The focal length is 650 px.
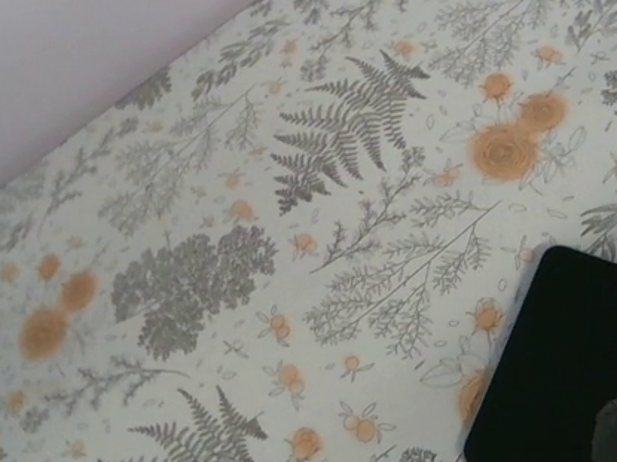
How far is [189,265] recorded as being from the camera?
1.560ft

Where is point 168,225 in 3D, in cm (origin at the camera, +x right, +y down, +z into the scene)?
(-10.9, -0.5, 49.5)

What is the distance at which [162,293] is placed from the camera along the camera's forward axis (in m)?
0.472

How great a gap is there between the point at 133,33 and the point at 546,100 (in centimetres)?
33.3

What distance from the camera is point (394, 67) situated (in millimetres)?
503

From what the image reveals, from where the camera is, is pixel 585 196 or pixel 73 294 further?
pixel 73 294

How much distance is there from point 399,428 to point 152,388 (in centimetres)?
16.9

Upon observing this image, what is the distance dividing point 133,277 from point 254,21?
248 mm

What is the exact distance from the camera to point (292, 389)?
1.377 ft

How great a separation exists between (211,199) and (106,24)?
170 mm

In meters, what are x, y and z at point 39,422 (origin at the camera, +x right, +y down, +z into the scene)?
(-0.192, 0.136, 0.453)

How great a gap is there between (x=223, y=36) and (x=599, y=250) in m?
0.350

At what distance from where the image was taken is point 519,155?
448mm

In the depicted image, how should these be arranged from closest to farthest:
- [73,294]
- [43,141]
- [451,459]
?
[451,459], [73,294], [43,141]

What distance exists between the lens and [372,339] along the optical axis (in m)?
0.421

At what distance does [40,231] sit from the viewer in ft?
1.716

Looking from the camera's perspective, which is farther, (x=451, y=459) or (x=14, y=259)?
(x=14, y=259)

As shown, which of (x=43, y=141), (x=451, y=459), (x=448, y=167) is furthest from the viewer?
(x=43, y=141)

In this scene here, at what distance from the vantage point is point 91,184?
20.83 inches

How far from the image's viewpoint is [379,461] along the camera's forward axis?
0.391 metres

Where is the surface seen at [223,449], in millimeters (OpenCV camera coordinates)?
(-55, 139, 415)

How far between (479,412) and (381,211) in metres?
0.148

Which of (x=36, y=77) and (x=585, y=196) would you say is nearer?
(x=585, y=196)
